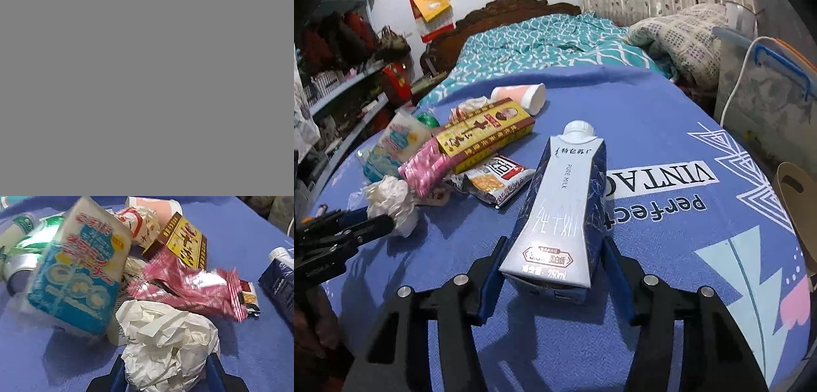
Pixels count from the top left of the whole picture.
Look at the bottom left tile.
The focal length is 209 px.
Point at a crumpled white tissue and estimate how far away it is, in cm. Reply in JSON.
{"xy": [170, 333], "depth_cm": 11.4}
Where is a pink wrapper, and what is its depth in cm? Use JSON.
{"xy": [190, 289], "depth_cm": 14.7}
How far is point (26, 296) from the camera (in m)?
0.101
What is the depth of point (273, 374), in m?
0.165
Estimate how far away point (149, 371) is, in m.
0.108
